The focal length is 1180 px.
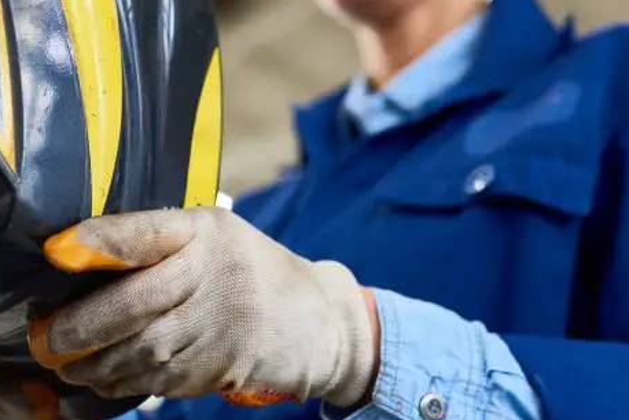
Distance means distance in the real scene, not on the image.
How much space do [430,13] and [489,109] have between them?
0.19m

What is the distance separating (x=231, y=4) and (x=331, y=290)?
4.49 meters

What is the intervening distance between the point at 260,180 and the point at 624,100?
17.1 feet

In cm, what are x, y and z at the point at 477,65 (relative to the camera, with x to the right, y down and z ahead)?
(13, -12, 95)

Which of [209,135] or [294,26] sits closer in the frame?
[209,135]

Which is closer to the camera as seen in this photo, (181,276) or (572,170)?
(181,276)

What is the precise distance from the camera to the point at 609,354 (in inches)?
26.9

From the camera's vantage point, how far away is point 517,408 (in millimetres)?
672

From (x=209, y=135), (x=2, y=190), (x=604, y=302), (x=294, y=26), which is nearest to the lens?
(x=2, y=190)

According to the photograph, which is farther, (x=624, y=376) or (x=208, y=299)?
(x=624, y=376)

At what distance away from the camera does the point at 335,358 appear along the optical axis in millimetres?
626

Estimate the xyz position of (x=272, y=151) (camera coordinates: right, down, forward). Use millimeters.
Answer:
(-201, -279, 5633)

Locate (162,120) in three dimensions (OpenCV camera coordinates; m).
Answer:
(-0.08, -0.05, 0.62)

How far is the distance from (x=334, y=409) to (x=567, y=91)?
323 mm

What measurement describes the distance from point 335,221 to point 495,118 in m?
0.14

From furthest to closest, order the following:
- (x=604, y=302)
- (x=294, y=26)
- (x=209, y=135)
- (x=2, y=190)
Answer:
1. (x=294, y=26)
2. (x=604, y=302)
3. (x=209, y=135)
4. (x=2, y=190)

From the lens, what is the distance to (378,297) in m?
0.66

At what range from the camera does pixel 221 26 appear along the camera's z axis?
16.8 feet

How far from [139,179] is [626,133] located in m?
0.39

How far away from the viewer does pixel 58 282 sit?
57cm

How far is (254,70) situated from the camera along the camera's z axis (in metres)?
5.53

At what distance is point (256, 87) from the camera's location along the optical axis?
5.67 m

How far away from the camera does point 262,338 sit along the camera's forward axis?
58cm
